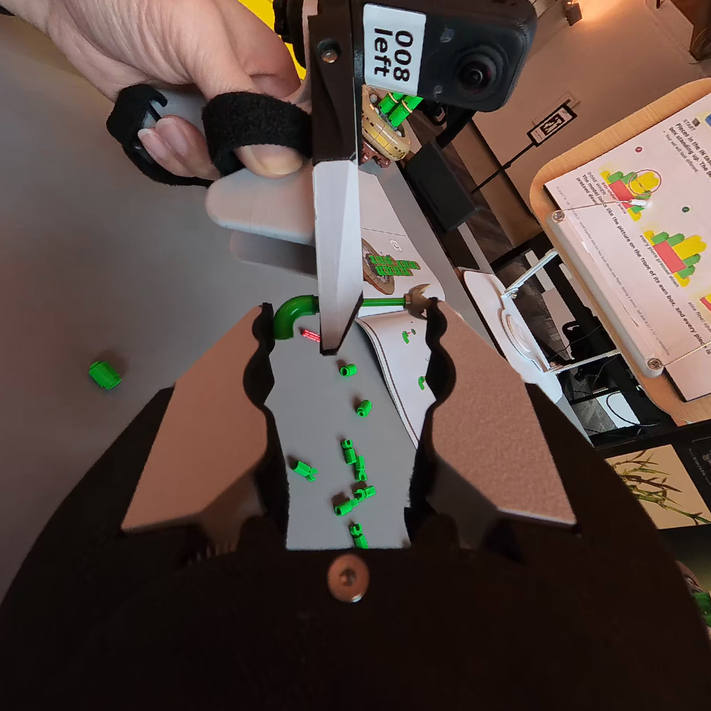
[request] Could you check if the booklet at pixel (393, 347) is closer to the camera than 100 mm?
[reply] No
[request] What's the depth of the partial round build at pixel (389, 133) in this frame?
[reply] 406 mm
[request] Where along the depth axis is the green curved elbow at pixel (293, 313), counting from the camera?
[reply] 129 mm
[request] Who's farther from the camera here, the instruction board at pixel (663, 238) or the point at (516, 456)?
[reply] The instruction board at pixel (663, 238)
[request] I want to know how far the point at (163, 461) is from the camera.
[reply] 73 mm
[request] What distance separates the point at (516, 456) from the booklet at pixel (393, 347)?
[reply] 226 mm
